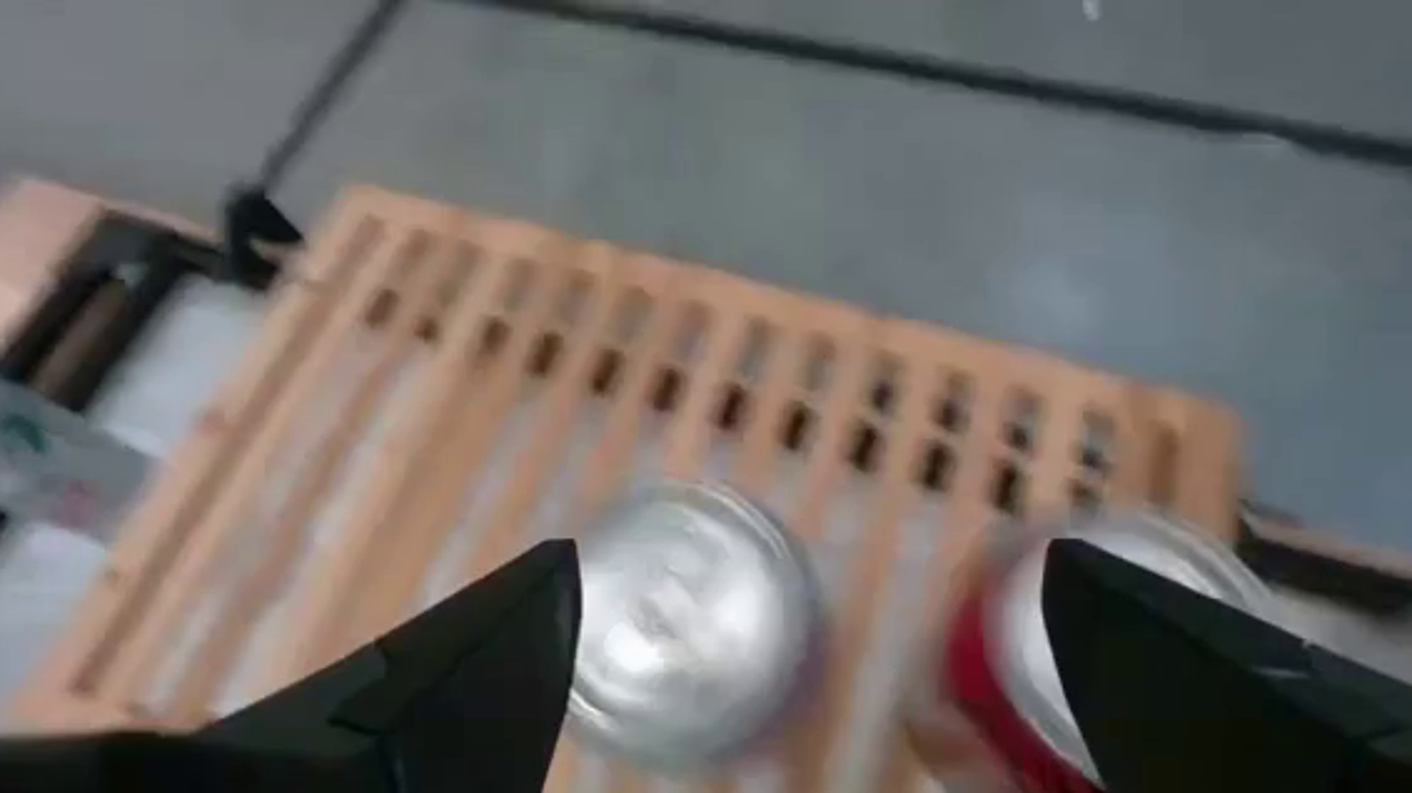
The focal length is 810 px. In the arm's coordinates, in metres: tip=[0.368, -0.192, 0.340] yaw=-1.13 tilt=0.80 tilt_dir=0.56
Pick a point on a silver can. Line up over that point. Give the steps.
Silver can: pixel (689, 654)
Where the gripper would land: (843, 731)
Gap right in the image ~ -0.029 m
Gap up in the image ~ 0.002 m
Image right, in the arm's axes = (cos(yaw), sin(yaw)) = (cos(-1.13), sin(-1.13)) = (0.427, -0.904)
Image up, in the arm's axes = (-sin(yaw), cos(yaw)) = (0.904, 0.427)
Move = gap right * image right + gap up * image up = -0.029 * (0.427, -0.904) + 0.002 * (0.904, 0.427) = (-0.011, 0.027) m
New position = tip + move = (0.368, -0.192) + (-0.011, 0.027) = (0.357, -0.165) m
Distance to move = sqrt((-0.011)**2 + 0.027**2) = 0.029 m
Lined up before moving (within 0.02 m)? 0.029 >= 0.02, so no
